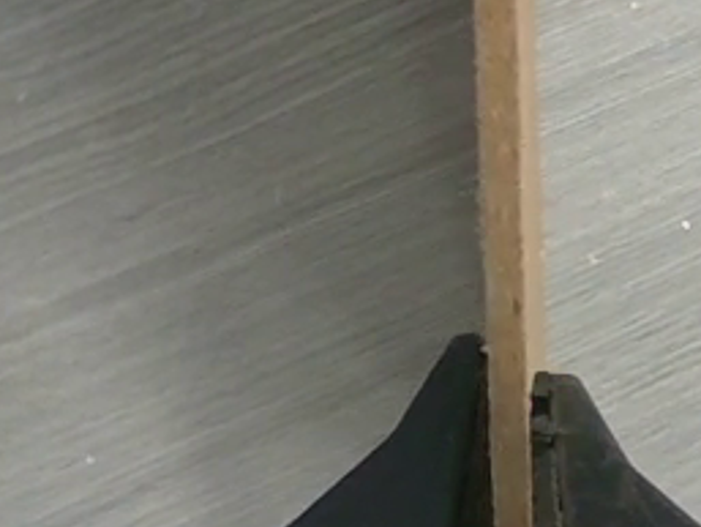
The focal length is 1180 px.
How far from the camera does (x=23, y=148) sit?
360 mm

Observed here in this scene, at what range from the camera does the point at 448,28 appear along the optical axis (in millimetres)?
362

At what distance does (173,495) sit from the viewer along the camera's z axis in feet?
1.331

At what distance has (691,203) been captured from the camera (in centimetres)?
39.2

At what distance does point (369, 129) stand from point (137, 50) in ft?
0.235

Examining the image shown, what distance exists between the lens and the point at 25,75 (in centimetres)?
35.3

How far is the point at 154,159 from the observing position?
0.366 metres

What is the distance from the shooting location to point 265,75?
1.184 ft

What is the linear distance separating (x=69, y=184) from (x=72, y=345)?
0.052 metres

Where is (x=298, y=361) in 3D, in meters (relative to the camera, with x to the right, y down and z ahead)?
(-0.015, 0.032, 0.395)

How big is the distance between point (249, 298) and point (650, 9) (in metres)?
0.158

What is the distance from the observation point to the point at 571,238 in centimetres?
39.1

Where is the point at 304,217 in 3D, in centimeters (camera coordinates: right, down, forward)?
(-1.3, -1.5, 37.8)

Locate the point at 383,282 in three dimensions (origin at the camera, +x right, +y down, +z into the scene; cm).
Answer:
(1.2, 0.6, 38.8)

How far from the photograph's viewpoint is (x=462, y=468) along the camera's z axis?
0.103m

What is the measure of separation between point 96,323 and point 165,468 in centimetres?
5.5
